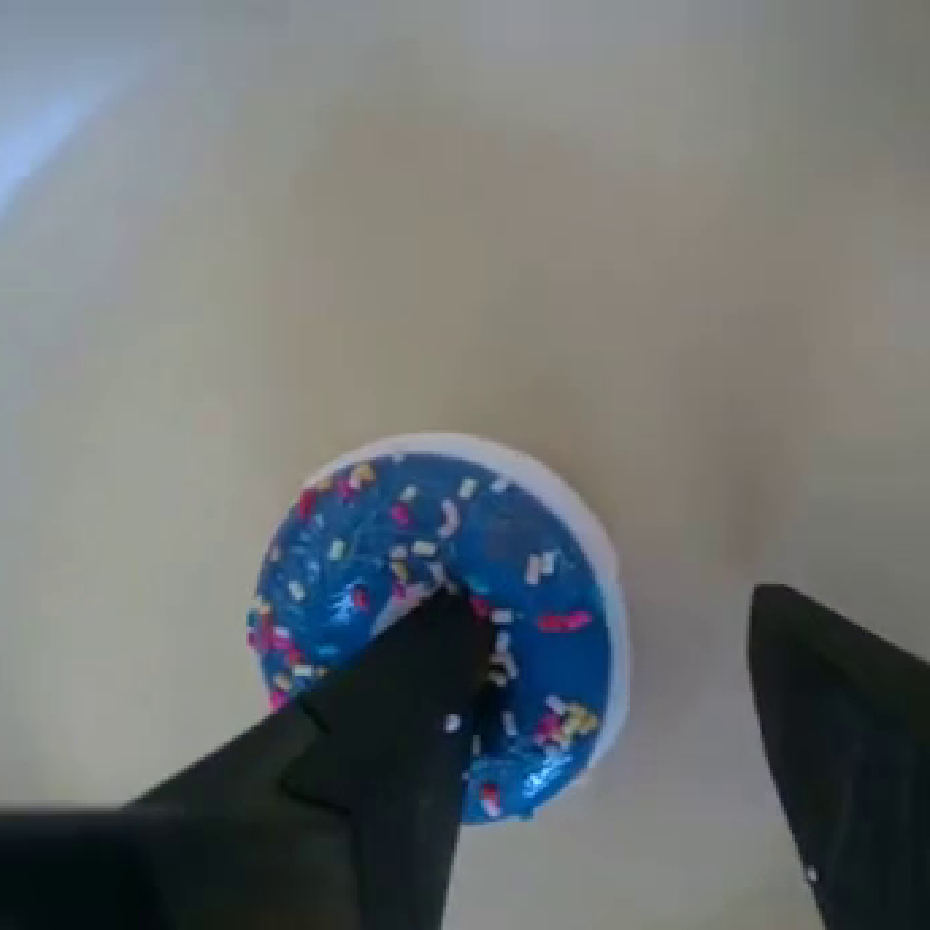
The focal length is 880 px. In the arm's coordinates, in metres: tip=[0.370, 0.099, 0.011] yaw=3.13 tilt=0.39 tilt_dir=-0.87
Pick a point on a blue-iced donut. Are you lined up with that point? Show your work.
Blue-iced donut: pixel (420, 517)
Where the gripper would land: (635, 634)
Error right in the picture ~ -0.024 m
Error up in the picture ~ 0.015 m
Picture right, in the arm's axes = (cos(yaw), sin(yaw)) = (cos(3.13), sin(3.13)) = (-1.000, 0.012)
Picture up, in the arm's axes = (-sin(yaw), cos(yaw)) = (-0.012, -1.000)
Move = error right * picture right + error up * picture up = -0.024 * (-1.000, 0.012) + 0.015 * (-0.012, -1.000) = (0.024, -0.015) m
New position = tip + move = (0.370, 0.099) + (0.024, -0.015) = (0.394, 0.084) m
Distance to move = sqrt(0.024**2 + (-0.015)**2) = 0.028 m
Lined up (within 0.02 m)? 0.028 >= 0.02, so no
